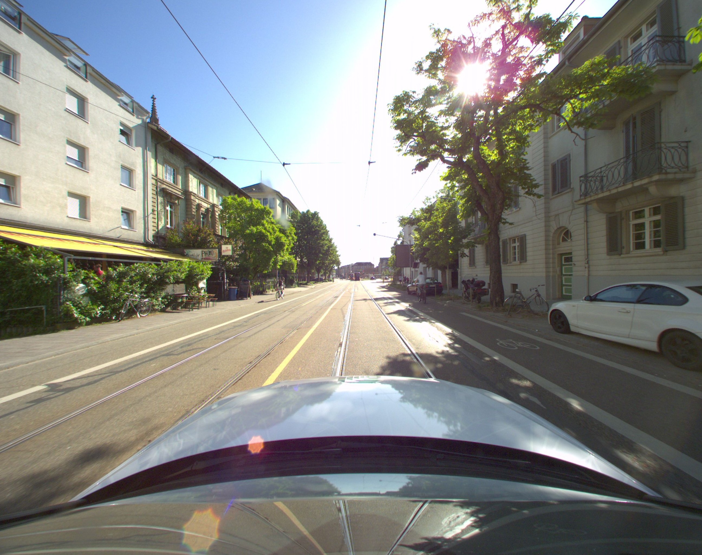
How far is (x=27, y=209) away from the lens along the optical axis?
1254 cm

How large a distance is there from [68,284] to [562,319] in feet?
50.7

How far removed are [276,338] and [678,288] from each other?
312 inches

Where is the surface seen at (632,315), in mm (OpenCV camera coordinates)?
(5233, 741, 4967)

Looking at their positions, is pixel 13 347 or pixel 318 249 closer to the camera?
pixel 13 347

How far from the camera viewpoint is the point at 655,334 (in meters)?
4.61

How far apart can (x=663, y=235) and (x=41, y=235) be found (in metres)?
24.9

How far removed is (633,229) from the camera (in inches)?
396

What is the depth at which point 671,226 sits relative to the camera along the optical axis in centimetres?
851

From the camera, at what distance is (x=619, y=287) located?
17.6 feet

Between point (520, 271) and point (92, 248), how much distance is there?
22.6 metres

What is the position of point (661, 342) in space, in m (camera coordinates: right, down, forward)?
(5.21, 1.12, 4.48)

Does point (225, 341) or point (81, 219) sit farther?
point (81, 219)

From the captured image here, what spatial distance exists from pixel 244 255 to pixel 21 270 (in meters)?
15.3

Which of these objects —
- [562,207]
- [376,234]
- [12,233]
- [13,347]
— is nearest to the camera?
[13,347]

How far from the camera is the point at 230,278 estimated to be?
834 inches

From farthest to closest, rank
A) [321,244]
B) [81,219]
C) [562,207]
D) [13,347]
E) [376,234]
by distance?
1. [321,244]
2. [376,234]
3. [81,219]
4. [562,207]
5. [13,347]

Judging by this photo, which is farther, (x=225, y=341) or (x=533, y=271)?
(x=533, y=271)

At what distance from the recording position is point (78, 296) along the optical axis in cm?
917

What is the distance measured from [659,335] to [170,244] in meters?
25.7

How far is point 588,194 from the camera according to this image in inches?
409

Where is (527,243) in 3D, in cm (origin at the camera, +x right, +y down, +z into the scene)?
(1012, -188, 1549)

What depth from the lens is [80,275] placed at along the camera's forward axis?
9.35 m
